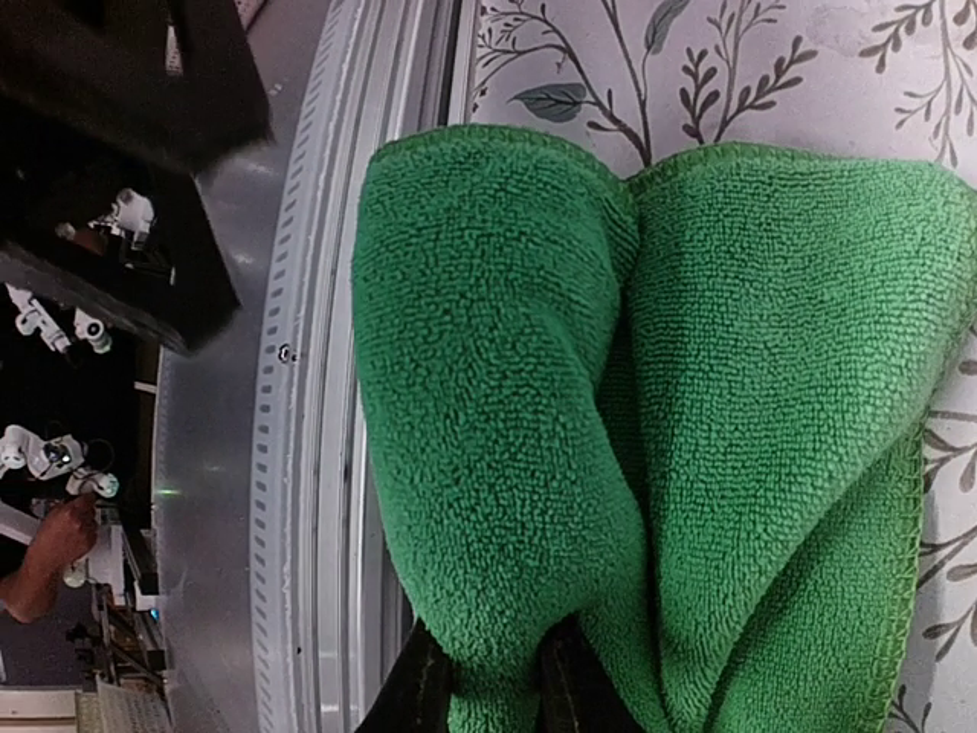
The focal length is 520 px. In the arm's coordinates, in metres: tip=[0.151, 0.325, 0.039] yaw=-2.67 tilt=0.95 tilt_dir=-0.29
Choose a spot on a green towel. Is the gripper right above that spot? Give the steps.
Green towel: at (649, 388)
Going straight down, the gripper lands at: (603, 587)
Offset right in the image ≈ 0.027 m
Offset up in the image ≈ 0.046 m
Image right, in the arm's axes = (cos(yaw), sin(yaw)) = (cos(-2.67), sin(-2.67)) = (-0.891, -0.454)
Image up, in the arm's axes = (-sin(yaw), cos(yaw)) = (0.454, -0.891)
Move = offset right * image right + offset up * image up = 0.027 * (-0.891, -0.454) + 0.046 * (0.454, -0.891) = (-0.003, -0.053) m
Goal = tip + move = (0.151, 0.325) + (-0.003, -0.053) = (0.148, 0.272) m
Length of the move = sqrt((-0.003)^2 + (-0.053)^2) = 0.053 m
Lined up (within 0.02 m)? 0.053 >= 0.02, so no
